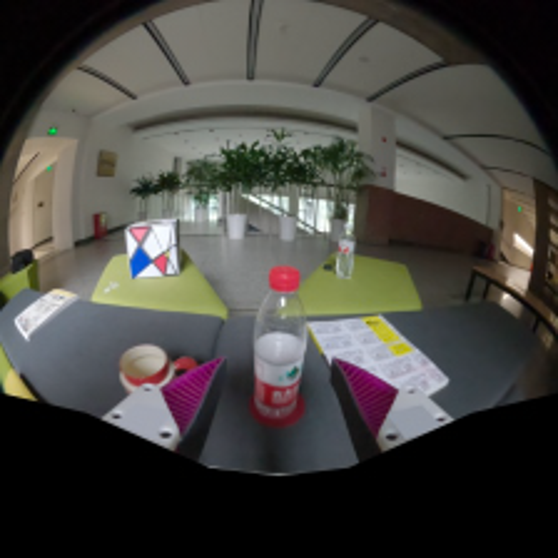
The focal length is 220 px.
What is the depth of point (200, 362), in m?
0.388
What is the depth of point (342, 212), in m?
4.001
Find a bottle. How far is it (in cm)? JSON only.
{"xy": [280, 332], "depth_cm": 22.1}
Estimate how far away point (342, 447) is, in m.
0.229
